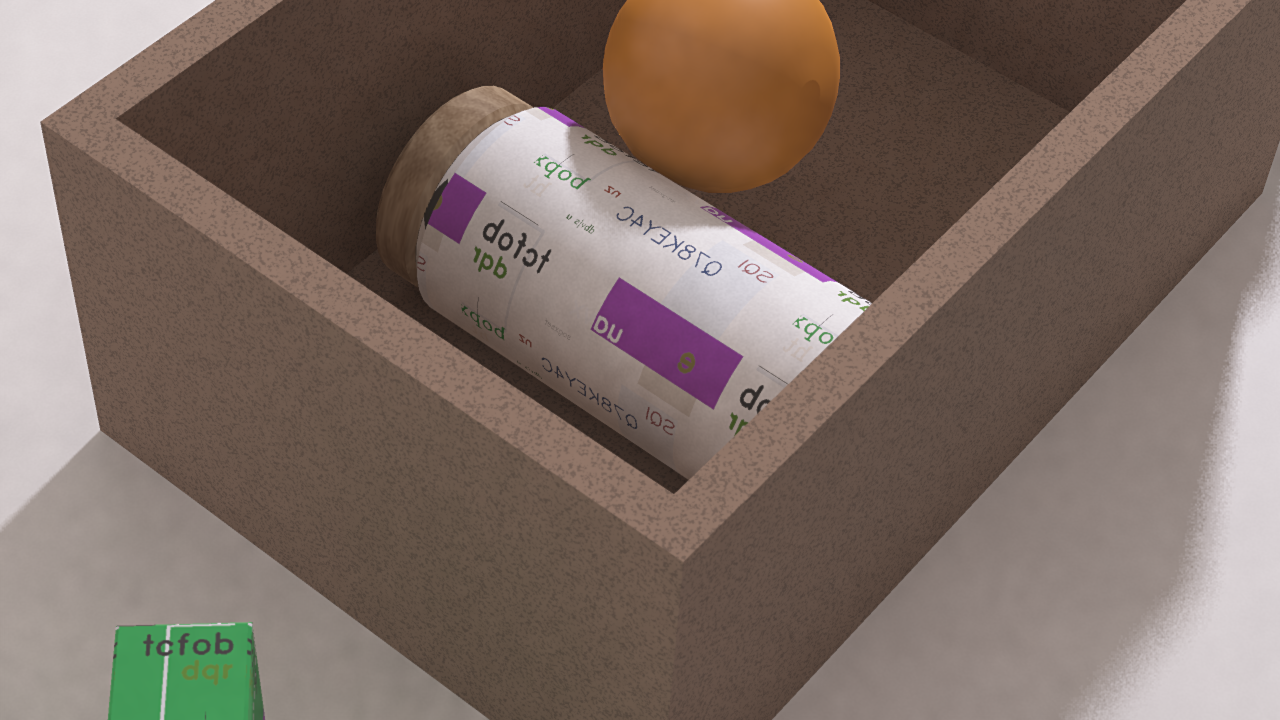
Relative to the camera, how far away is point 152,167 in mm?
601

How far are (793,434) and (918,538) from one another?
12.5 cm

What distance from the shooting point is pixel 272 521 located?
26.03 inches

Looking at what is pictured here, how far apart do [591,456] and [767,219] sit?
0.738 feet

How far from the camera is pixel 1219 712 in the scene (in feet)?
2.15

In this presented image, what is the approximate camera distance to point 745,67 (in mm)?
668

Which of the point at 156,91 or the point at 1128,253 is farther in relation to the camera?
the point at 1128,253

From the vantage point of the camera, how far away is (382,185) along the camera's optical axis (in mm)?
729

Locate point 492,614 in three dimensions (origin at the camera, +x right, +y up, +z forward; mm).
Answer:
(-36, -62, 608)

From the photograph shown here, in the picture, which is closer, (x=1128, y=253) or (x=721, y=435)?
(x=721, y=435)

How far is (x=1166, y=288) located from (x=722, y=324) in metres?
0.17

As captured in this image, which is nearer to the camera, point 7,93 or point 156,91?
point 156,91

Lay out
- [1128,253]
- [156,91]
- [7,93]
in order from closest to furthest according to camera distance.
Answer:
[156,91]
[1128,253]
[7,93]

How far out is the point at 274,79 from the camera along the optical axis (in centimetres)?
65.7

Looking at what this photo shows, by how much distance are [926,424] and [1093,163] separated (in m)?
0.08

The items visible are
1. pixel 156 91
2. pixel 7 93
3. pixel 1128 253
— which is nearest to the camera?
pixel 156 91

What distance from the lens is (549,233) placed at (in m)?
0.67

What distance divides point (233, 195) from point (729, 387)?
143mm

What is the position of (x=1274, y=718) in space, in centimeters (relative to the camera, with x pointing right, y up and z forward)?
(16.6, -9.4, 65.6)

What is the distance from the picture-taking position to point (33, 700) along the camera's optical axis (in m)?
0.64

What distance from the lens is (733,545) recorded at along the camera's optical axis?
0.55 meters

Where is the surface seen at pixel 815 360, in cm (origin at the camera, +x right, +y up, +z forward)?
(4.0, 0.0, 57.1)

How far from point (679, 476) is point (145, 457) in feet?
0.48
